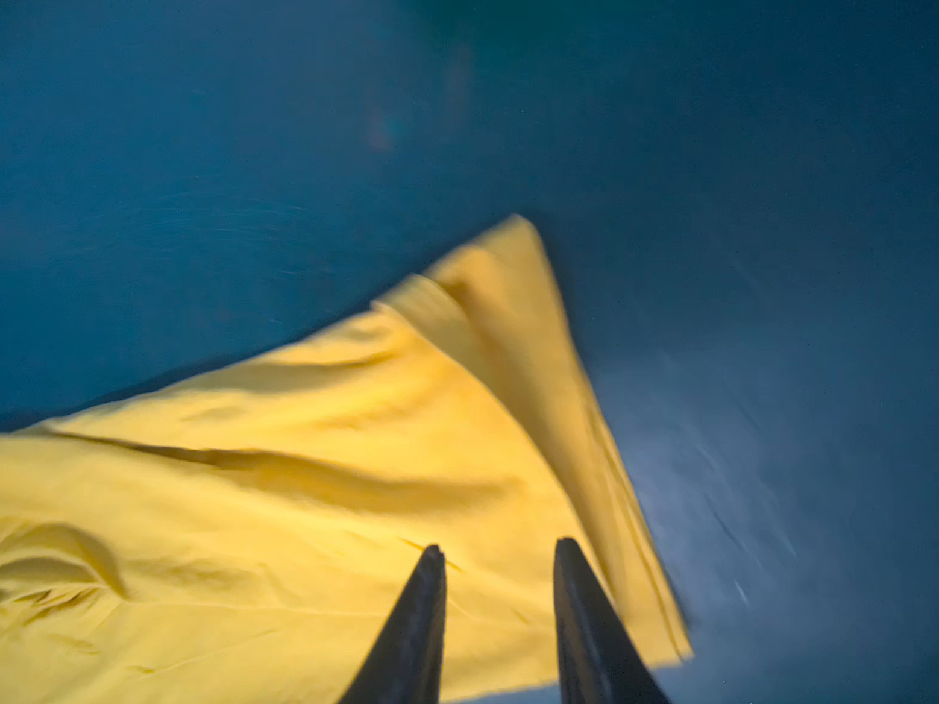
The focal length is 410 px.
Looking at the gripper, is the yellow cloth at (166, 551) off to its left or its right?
Left.
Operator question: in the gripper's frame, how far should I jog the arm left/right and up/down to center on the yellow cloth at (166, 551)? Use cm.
Left by 19 centimetres, down by 13 centimetres.
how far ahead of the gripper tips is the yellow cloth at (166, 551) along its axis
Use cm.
11 centimetres.
